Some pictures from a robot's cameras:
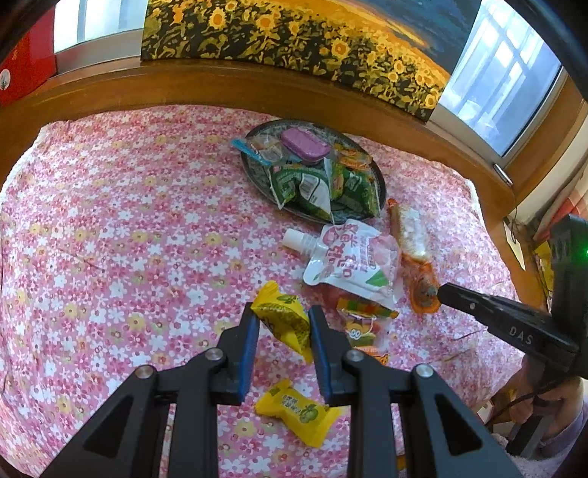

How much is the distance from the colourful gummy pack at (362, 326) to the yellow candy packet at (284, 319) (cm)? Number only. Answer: 7.2
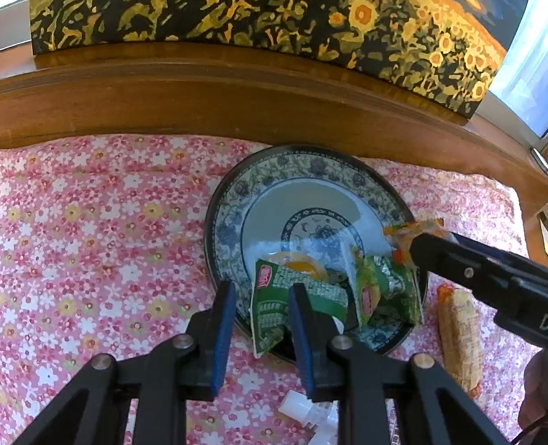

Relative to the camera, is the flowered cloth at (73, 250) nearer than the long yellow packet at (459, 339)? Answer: yes
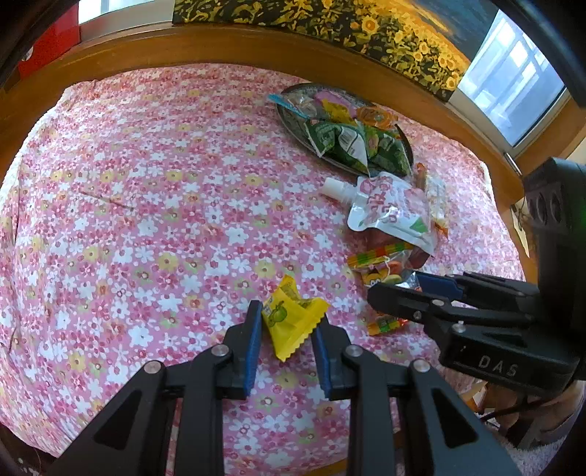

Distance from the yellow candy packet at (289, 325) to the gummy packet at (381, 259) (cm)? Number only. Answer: 8.7
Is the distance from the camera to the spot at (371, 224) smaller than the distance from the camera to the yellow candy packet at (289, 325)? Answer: no
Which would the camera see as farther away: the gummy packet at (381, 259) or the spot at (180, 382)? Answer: gummy packet at (381, 259)
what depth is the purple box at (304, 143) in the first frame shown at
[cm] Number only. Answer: 26.2
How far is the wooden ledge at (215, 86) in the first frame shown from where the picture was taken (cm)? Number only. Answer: 23.4
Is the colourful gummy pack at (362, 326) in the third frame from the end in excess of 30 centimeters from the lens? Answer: no
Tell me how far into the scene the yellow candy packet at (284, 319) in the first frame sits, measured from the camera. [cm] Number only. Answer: 10.7
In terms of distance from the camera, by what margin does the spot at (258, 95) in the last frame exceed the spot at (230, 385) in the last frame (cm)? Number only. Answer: 14.7
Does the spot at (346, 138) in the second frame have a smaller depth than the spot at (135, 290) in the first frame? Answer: no
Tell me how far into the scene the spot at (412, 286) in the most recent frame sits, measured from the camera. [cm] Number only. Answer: 14.0
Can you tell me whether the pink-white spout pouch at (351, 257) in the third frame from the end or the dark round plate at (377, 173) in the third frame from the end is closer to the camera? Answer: pink-white spout pouch
